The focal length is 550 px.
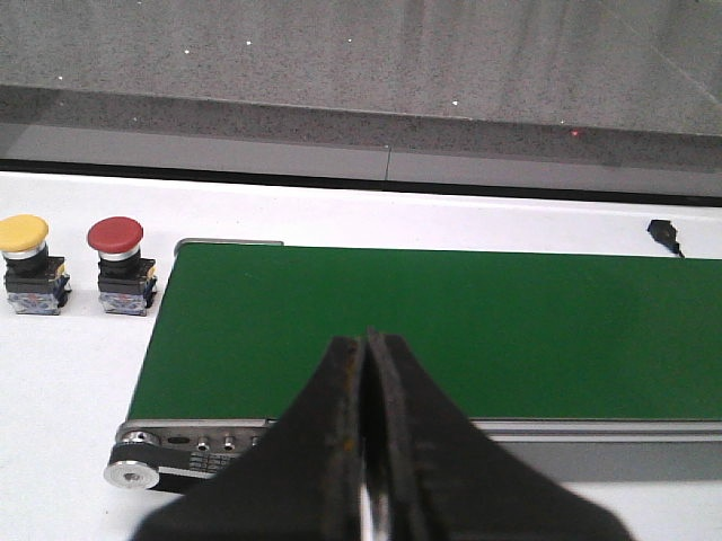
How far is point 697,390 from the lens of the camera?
0.352 metres

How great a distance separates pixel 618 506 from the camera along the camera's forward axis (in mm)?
360

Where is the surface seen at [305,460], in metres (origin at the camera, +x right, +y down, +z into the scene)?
(-0.007, 0.028, 0.071)

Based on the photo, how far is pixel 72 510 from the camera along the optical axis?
0.330m

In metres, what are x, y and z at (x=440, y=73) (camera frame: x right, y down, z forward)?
(0.089, -0.195, 0.629)

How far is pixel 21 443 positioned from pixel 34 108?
13.12 inches

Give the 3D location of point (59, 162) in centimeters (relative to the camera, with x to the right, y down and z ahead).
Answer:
(-31.9, -8.7, 58.7)

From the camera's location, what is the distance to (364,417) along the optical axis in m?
0.109

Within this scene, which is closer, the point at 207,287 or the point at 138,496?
the point at 138,496

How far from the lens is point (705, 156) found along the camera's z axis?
59.4 cm

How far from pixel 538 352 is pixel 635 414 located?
6.5 cm

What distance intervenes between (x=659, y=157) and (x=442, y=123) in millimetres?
239

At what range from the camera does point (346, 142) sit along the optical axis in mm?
576

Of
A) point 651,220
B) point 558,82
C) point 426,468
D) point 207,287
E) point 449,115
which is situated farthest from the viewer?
point 558,82

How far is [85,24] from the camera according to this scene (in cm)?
58.0

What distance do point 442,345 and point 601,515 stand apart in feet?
1.000

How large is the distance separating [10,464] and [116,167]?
33.2cm

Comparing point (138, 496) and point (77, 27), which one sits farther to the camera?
point (77, 27)

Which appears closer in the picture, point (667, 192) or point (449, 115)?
point (449, 115)

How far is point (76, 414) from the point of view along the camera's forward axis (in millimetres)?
377

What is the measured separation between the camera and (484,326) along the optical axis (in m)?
0.378

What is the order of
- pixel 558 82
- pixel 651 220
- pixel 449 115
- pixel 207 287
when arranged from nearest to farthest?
pixel 207 287
pixel 449 115
pixel 651 220
pixel 558 82

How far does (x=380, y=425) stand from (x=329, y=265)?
0.315 metres
